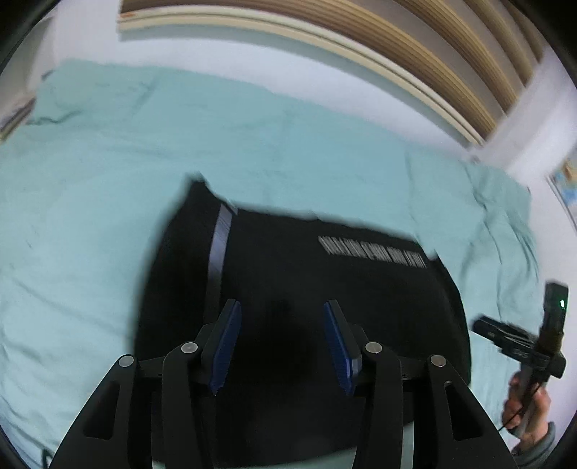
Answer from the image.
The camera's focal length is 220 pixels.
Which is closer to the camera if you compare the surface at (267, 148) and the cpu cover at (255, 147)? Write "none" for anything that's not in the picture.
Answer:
none
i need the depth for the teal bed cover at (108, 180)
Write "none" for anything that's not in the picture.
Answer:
25.5 cm.
